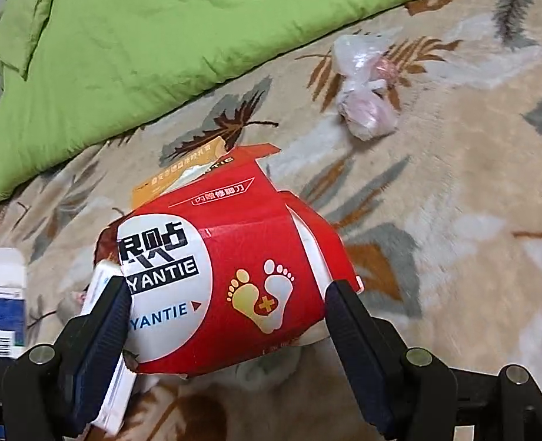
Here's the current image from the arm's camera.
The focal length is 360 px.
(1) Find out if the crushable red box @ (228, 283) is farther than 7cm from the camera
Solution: yes
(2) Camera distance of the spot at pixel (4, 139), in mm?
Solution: That's 521mm.
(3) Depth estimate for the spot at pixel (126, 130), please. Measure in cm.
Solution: The spot at pixel (126, 130) sits about 47.9cm away.
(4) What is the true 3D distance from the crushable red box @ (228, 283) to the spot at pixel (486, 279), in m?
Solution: Estimated: 0.136m.
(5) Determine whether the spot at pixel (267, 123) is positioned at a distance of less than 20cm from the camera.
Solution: no
